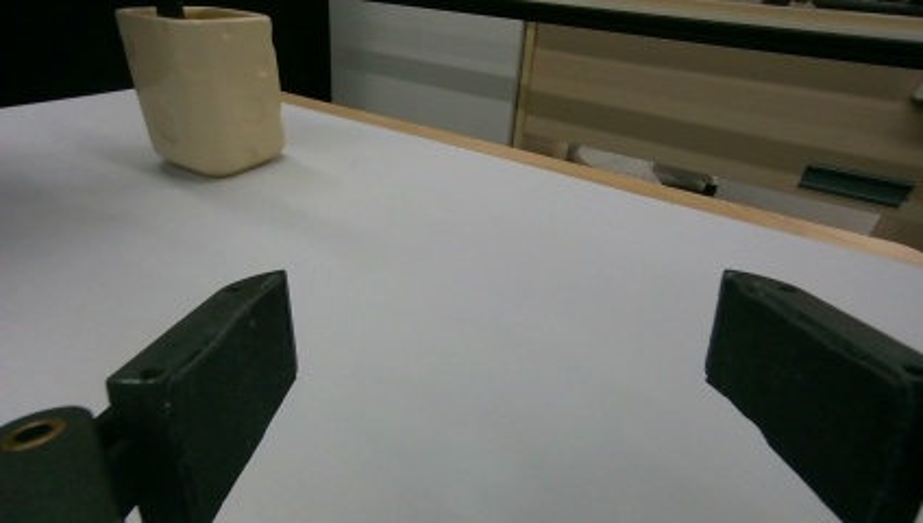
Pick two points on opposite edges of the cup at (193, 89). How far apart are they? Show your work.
True size ≈ 10.1 cm
Edge pixels: (138, 97), (278, 77)
Apparent size = √((278 - 138)² + (97 - 77)²) = 141 px
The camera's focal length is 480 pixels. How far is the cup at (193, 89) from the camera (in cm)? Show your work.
Depth = focal length × true size / apparent size = 480 × 10.1 / 141 = 34.4 cm
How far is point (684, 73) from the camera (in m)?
1.241
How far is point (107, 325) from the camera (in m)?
0.216
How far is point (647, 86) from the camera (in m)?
1.303
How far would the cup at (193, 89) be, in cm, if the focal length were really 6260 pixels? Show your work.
Depth = focal length × true size / apparent size = 6260 × 10.1 / 141 = 448.4 cm
